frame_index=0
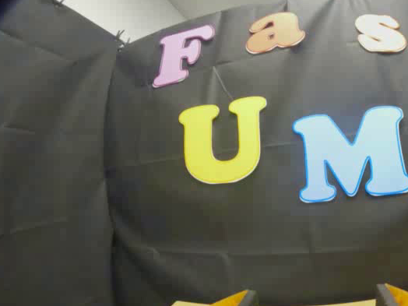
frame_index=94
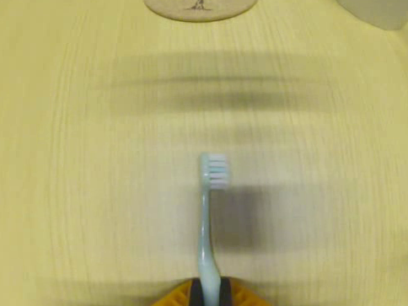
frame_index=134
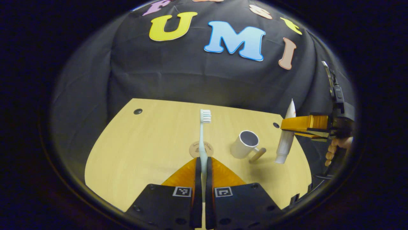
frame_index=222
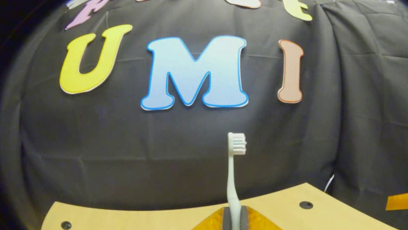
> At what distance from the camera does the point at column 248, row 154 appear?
About 61.4 cm.
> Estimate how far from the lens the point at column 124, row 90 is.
About 55.6 cm.
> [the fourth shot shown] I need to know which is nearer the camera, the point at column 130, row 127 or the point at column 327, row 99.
The point at column 130, row 127.
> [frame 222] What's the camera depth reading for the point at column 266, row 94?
About 62.3 cm.
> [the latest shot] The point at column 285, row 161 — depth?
About 64.7 cm.
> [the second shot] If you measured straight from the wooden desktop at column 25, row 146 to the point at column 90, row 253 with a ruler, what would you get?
About 9.2 cm.
